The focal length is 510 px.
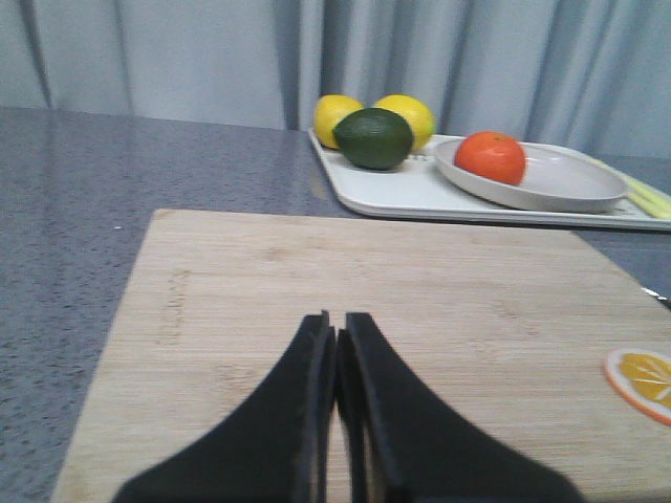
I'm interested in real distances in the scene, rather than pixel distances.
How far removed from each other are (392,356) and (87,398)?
6.16 inches

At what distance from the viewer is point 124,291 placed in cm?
29.8

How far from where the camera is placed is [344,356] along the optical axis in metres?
0.11

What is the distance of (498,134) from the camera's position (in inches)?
20.52

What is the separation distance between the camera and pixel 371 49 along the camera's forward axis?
0.68 metres

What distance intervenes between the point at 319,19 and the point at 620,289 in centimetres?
46.6

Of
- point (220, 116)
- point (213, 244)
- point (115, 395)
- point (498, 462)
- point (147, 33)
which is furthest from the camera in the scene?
point (220, 116)

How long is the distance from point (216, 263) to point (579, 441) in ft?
0.69

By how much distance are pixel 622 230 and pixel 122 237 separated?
442 mm

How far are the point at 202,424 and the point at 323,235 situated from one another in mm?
188

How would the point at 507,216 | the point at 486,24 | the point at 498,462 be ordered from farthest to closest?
1. the point at 486,24
2. the point at 507,216
3. the point at 498,462

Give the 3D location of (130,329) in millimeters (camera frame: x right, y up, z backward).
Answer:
(-97, -48, -244)

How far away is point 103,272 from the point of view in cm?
31.4

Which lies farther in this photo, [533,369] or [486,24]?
[486,24]

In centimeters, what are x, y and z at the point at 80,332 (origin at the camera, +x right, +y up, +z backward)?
(-12.9, -5.3, -26.1)

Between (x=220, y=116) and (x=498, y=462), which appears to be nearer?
(x=498, y=462)

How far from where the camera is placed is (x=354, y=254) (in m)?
0.35

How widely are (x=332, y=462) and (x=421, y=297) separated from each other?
0.15 m

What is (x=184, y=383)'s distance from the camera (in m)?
0.22

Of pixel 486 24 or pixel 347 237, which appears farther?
pixel 486 24

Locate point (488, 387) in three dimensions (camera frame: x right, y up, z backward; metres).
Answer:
(0.072, -0.075, -0.245)

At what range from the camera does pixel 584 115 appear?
76.8 centimetres

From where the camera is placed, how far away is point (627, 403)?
0.24m
